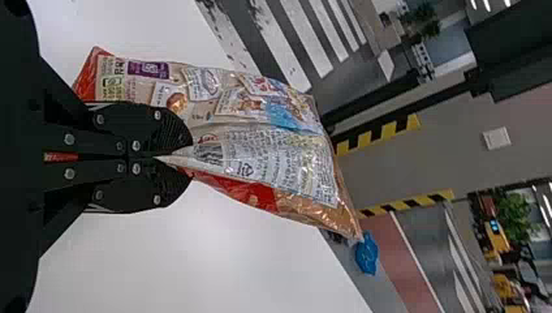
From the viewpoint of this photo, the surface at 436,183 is 205.3 centimeters away.
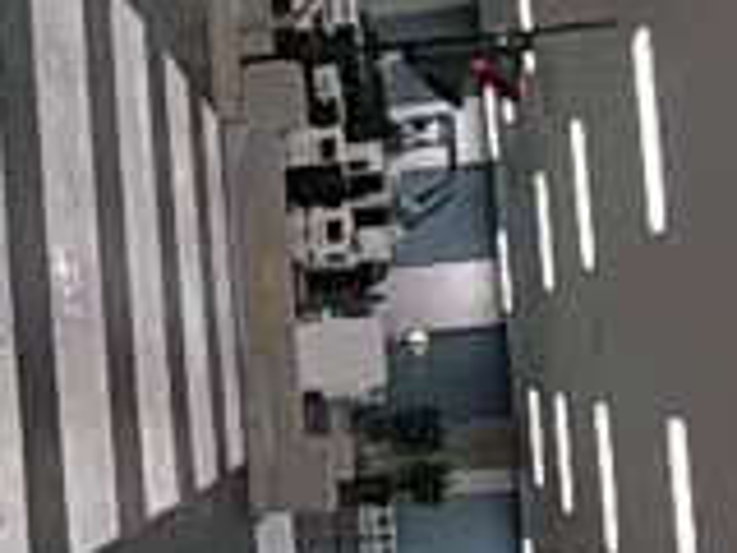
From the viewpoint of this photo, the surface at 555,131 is 988.7 centimeters away.
